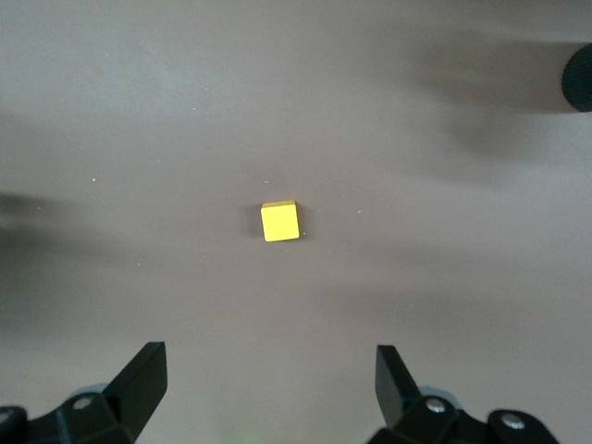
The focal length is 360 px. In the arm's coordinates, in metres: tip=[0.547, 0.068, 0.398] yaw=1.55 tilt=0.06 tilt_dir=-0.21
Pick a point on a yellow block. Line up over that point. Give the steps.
Yellow block: at (278, 215)
Spot straight below the gripper: (291, 222)
Error right in the image ≈ -0.017 m
Error up in the image ≈ 0.011 m
Image right, in the arm's axes = (cos(yaw), sin(yaw)) = (cos(1.55), sin(1.55)) = (0.021, 1.000)
Image up, in the arm's axes = (-sin(yaw), cos(yaw)) = (-1.000, 0.021)
Move = error right · image right + error up · image up = -0.017 · (0.021, 1.000) + 0.011 · (-1.000, 0.021) = (-0.011, -0.017) m
New position = tip + move = (0.547, 0.068) + (-0.011, -0.017) = (0.536, 0.051) m
Distance to move = √((-0.011)² + (-0.017)²) = 0.02025 m
Lined up already (within 0.02 m)? 0.02025 ≥ 0.02, so no
